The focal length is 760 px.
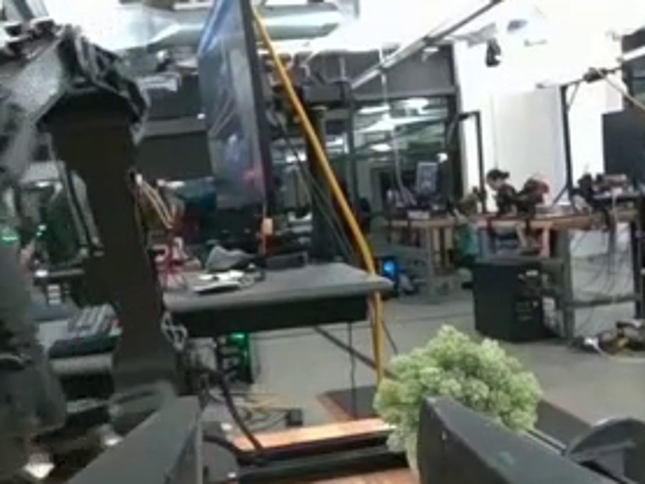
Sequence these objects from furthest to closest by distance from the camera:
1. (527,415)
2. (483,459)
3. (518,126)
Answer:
(518,126)
(527,415)
(483,459)

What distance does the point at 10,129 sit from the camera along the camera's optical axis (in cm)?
37.7

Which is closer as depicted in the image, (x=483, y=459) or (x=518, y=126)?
(x=483, y=459)

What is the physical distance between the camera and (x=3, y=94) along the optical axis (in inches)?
14.68

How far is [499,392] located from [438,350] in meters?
0.07

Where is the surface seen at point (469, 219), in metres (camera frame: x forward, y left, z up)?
(5.265, -0.978, 0.140)

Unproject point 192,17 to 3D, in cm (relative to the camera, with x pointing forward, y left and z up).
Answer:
(491.1, 85.2, 144.3)

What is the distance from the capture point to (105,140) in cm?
62.9

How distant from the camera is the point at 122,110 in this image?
24.35 inches

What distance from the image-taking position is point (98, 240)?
26.05 inches

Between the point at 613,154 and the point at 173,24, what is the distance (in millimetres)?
2844

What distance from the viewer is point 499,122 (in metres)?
5.51

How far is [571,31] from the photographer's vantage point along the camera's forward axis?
5552mm

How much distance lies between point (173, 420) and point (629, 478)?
28.14 inches

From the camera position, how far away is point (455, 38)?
5.52m

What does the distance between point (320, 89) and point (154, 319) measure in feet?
15.85

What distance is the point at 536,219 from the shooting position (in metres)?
4.95

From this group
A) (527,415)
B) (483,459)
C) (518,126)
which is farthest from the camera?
(518,126)

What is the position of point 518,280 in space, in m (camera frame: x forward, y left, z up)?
(4.864, -1.211, -0.250)

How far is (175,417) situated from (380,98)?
5.51 m

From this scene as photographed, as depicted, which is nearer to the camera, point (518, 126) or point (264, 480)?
point (264, 480)

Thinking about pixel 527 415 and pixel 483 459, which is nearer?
pixel 483 459

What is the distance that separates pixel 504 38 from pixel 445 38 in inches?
16.20
